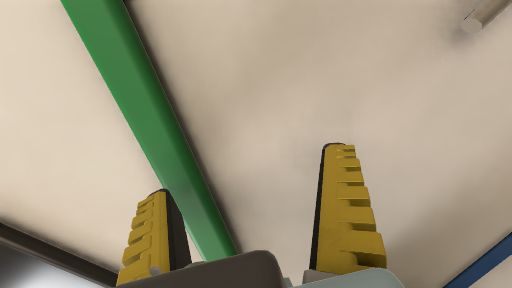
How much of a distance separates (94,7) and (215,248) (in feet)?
0.64

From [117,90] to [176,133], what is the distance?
4.6 centimetres

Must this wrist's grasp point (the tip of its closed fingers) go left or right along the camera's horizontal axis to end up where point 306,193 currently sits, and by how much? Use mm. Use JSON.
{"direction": "right", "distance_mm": 52}

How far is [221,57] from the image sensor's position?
0.14m

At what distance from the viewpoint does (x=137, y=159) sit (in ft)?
0.55

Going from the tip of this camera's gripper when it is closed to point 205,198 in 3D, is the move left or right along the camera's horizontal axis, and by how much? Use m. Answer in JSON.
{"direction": "left", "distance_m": 0.037}

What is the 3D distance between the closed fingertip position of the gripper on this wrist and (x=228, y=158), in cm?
3.9

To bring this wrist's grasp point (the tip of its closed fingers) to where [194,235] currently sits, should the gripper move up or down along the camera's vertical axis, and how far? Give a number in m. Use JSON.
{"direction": "down", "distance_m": 0.053}

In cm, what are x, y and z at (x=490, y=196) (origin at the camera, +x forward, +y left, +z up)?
(19.1, -22.8, -5.1)

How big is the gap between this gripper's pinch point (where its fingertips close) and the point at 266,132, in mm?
46

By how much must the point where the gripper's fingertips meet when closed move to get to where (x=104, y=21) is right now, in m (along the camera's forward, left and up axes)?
(-0.022, 0.086, 0.101)

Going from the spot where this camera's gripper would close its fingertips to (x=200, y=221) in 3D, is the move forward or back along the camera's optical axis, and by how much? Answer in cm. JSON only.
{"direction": "forward", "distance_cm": 3.0}

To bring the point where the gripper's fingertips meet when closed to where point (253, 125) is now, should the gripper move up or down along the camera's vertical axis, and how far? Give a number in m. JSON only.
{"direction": "up", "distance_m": 0.043}

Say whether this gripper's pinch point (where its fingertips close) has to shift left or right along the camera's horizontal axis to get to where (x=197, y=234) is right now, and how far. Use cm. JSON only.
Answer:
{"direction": "left", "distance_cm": 4.7}

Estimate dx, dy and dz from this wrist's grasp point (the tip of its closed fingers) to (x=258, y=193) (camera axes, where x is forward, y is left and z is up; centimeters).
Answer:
(4.3, -0.7, -1.8)

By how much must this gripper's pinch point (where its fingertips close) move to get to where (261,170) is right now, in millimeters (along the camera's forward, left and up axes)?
(35, -10, 4)

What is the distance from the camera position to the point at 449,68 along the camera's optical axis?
150 mm

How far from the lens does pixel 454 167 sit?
17.9cm

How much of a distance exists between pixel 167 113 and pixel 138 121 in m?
0.02

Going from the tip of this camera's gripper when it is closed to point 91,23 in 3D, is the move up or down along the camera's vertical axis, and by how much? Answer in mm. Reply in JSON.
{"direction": "up", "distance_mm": 100}
